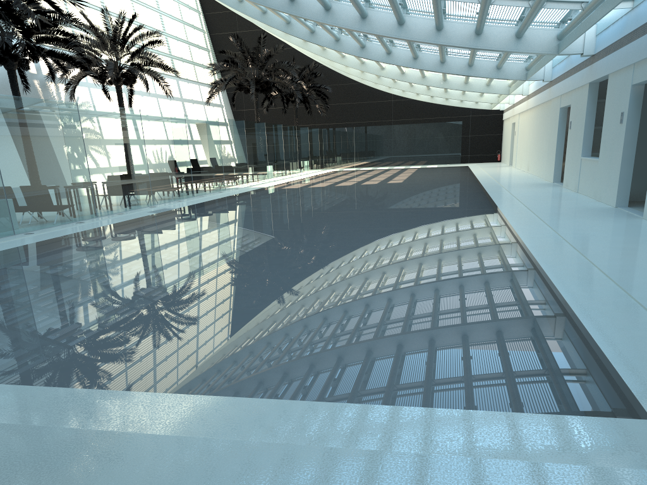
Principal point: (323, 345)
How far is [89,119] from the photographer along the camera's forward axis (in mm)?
13345

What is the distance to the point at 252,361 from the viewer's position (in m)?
3.99

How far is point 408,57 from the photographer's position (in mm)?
19367

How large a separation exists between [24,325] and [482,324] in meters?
4.13

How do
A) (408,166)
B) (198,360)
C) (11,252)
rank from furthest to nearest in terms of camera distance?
1. (408,166)
2. (11,252)
3. (198,360)

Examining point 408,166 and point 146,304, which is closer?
point 146,304

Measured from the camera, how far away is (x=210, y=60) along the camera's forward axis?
37.5 metres

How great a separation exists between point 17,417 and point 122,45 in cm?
2227

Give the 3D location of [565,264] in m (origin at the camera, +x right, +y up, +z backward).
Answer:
(2.86, 0.95, -6.51)

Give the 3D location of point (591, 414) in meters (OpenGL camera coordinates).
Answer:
(1.46, -0.38, -3.00)

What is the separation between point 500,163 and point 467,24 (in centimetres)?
2356

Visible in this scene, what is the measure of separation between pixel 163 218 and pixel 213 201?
13.8ft

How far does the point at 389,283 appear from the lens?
6.06 meters

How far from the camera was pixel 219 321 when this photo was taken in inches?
196

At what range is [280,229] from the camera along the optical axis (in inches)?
416

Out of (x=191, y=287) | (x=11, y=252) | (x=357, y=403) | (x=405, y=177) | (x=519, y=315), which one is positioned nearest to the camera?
(x=357, y=403)

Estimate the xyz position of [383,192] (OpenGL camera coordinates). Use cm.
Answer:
(195, 498, -1796)

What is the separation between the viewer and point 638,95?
410 inches

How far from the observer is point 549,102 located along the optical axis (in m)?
19.3

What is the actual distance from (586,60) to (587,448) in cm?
1468

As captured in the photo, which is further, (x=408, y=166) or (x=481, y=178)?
(x=408, y=166)

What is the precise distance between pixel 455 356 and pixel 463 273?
2.69m

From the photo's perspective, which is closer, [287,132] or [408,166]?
[287,132]
